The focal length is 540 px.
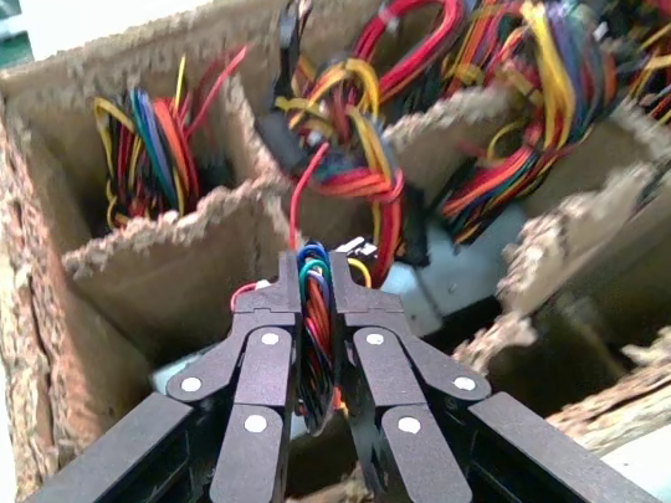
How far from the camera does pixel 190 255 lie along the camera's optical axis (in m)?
0.259

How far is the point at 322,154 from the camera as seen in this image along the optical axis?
23.1 cm

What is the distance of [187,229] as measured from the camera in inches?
9.45

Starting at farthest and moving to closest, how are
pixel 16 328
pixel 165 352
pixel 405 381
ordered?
pixel 165 352 → pixel 16 328 → pixel 405 381

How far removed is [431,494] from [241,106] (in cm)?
23.5

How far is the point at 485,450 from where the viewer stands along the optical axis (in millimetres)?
93

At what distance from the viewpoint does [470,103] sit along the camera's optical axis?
28.2 cm

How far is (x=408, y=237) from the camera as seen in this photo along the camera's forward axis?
306 millimetres

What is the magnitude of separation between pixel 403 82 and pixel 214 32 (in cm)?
10.5

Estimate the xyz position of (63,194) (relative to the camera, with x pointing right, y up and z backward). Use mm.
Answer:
(-155, 33, -295)

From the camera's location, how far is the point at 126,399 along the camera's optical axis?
268 mm

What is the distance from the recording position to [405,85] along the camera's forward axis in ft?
0.966

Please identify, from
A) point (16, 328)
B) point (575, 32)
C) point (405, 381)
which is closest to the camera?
point (405, 381)

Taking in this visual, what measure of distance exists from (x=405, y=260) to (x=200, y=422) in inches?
9.16

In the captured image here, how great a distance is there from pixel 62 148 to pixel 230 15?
4.74 inches

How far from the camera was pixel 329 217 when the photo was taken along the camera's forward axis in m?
0.297

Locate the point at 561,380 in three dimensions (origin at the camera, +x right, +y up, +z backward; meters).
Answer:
(0.138, -0.080, -0.348)

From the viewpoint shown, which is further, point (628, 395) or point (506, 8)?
point (506, 8)

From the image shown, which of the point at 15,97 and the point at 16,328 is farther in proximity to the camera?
the point at 15,97

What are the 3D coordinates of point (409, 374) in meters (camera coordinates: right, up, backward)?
(0.013, -0.023, -0.103)

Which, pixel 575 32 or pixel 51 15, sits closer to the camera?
pixel 575 32

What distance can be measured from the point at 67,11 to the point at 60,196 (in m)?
0.544

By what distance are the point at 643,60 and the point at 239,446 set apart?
11.08 inches
